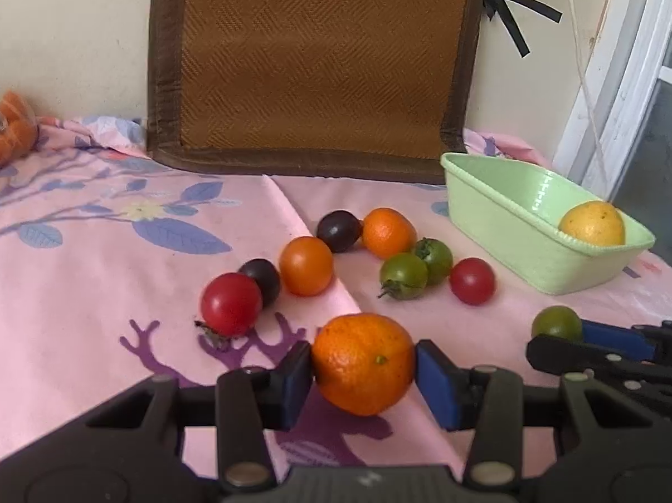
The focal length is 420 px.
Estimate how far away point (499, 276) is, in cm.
29.6
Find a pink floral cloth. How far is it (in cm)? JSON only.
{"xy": [57, 286], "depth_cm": 17.4}
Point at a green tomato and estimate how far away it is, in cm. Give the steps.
Pixel: (403, 274)
Opposite edges: (379, 276), (427, 276)
Apparent span = 427 - 379 = 48 px
Real span ~ 2.8 cm
Depth = focal length * real span / apparent span = 420 * 2.8 / 48 = 24.5 cm
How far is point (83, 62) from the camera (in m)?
0.324
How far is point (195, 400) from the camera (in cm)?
9.4
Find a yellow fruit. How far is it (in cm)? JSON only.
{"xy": [595, 223], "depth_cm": 30.4}
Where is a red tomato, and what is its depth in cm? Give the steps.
Pixel: (471, 279)
Opposite edges: (462, 260), (483, 303)
Apparent span = sqrt((483 - 462)**2 + (303 - 260)**2) = 48 px
Real span ~ 3.0 cm
Depth = focal length * real span / apparent span = 420 * 3.0 / 48 = 26.2 cm
